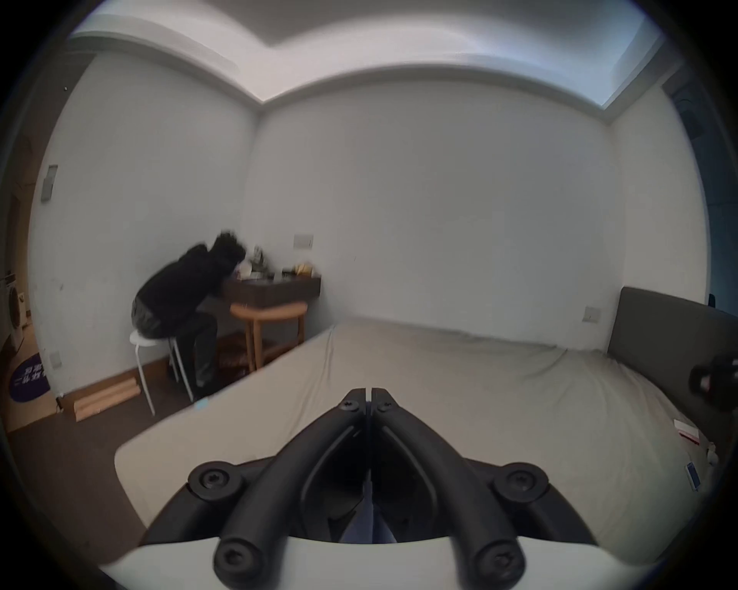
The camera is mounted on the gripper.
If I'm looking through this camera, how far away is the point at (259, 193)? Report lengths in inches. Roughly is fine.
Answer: roughly 65 inches
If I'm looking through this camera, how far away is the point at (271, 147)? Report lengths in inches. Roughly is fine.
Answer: roughly 61 inches
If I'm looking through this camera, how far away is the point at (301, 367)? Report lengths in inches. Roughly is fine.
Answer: roughly 31 inches
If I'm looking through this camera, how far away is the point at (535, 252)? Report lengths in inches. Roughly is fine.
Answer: roughly 43 inches
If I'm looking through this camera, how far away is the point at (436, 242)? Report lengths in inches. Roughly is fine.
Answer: roughly 51 inches
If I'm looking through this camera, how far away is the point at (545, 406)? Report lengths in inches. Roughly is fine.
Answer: roughly 22 inches
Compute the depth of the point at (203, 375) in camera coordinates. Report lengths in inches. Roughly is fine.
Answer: roughly 42 inches
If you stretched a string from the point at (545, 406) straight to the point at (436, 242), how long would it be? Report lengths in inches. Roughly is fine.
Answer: roughly 42 inches
